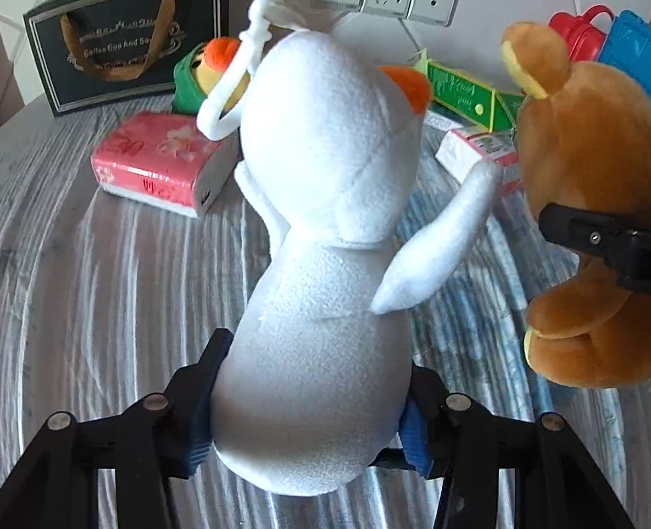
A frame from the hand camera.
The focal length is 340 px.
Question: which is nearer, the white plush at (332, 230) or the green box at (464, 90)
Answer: the white plush

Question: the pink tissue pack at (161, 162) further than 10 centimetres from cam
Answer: yes

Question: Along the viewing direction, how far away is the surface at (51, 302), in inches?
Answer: 8.4 inches

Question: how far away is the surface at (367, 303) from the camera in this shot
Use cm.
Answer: 8.6 centimetres

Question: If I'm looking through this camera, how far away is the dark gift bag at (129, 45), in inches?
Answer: 12.0 inches

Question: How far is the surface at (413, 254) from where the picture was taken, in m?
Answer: 0.082 metres

